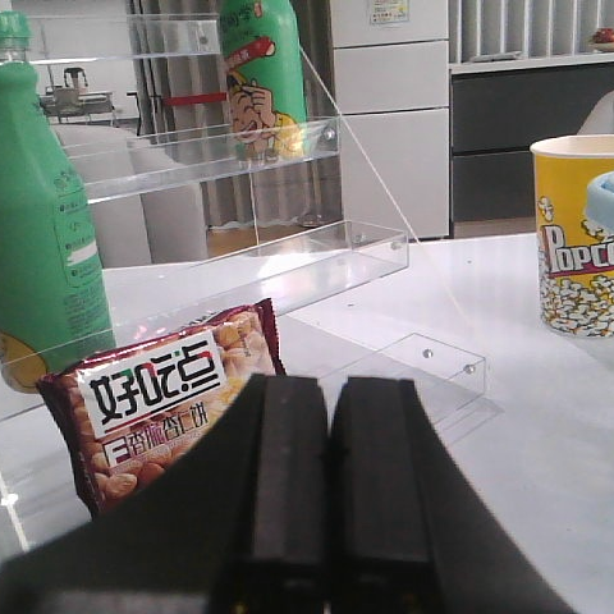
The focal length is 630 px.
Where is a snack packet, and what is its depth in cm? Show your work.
Pixel: (131, 406)
Opposite edges: (68, 447), (278, 353)
Apparent size = √((278 − 68)² + (447 − 353)²) = 230 px
True size ≈ 13.1 cm
Depth = focal length × true size ÷ apparent size = 630 × 13.1 ÷ 230 = 35.9 cm
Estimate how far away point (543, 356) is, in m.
0.573
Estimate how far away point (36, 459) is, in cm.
48.1
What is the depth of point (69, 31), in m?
0.479
